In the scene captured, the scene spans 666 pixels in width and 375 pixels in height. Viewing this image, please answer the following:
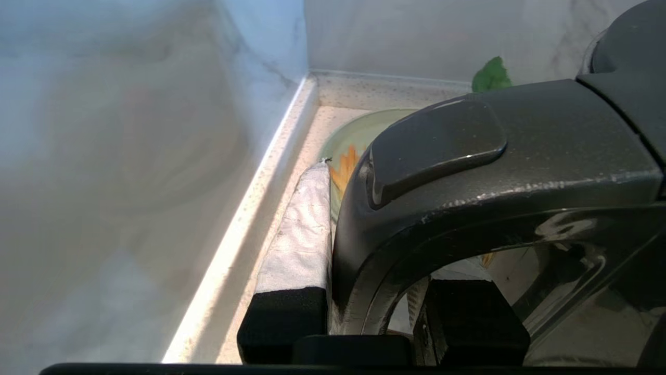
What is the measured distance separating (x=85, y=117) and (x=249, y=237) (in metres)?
0.158

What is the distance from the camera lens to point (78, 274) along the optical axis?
0.149 m

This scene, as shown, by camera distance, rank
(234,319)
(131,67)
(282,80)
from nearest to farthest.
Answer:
(131,67), (234,319), (282,80)

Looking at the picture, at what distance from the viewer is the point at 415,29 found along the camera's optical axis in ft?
1.182

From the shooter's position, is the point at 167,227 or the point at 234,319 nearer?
the point at 167,227

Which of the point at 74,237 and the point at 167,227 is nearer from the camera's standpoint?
the point at 74,237

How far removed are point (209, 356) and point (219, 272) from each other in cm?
5.8

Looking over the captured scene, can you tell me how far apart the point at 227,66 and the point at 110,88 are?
106 millimetres

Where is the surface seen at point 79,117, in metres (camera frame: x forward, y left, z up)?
(0.144, 0.110, 0.032)

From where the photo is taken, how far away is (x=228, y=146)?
264mm

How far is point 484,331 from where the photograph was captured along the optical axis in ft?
0.234

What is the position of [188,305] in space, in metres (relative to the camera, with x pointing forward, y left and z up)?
(0.231, 0.100, -0.079)

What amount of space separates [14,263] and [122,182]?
5.6 centimetres

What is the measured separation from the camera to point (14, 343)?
0.127m

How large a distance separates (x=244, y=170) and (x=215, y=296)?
0.355 ft

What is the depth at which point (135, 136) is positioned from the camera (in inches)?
6.85

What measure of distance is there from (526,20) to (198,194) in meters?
0.356

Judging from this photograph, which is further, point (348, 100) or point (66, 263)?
point (348, 100)

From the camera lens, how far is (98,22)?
146 mm

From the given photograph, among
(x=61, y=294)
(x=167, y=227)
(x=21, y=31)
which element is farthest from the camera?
(x=167, y=227)

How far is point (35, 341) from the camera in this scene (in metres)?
0.134

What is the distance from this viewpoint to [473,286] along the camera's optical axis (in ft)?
0.275

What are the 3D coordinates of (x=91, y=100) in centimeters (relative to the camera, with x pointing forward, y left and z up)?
(14.8, 10.8, 4.0)
